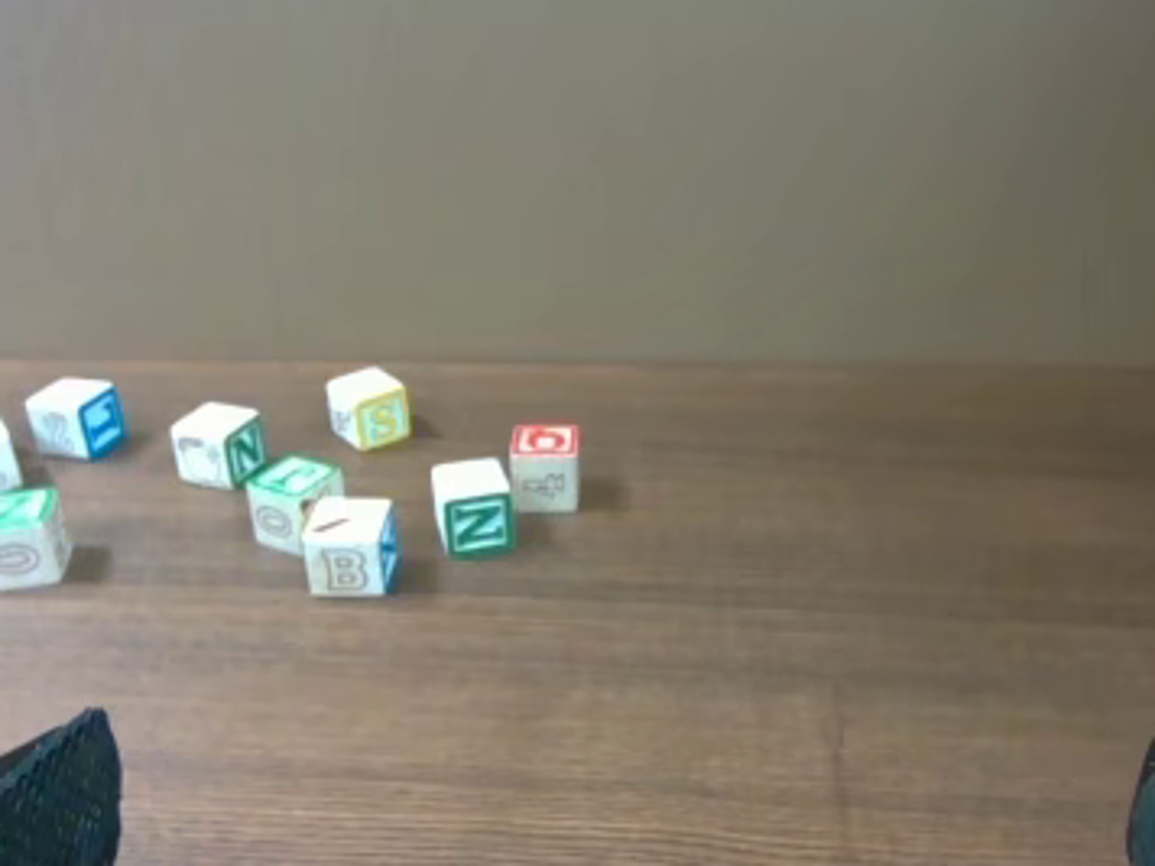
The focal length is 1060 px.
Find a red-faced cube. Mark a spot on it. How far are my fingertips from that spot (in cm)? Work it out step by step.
Where the fingertips would meet: pixel (623, 782), depth ≈ 9.5 cm
Red-faced cube: pixel (546, 442), depth ≈ 48.1 cm
Forward = object depth − fingertip depth = 48.1 − 9.5 = 38.6 cm
Right of the fingertips ≈ -3.6 cm
Down from the fingertips ≈ -1.4 cm
Total distance = √(forward² + right² + down²) = √(38.6² + (-3.6)² + (-1.4)²) = 38.8 cm
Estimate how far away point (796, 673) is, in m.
0.384
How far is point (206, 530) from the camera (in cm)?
47.2
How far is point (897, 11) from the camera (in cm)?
54.4
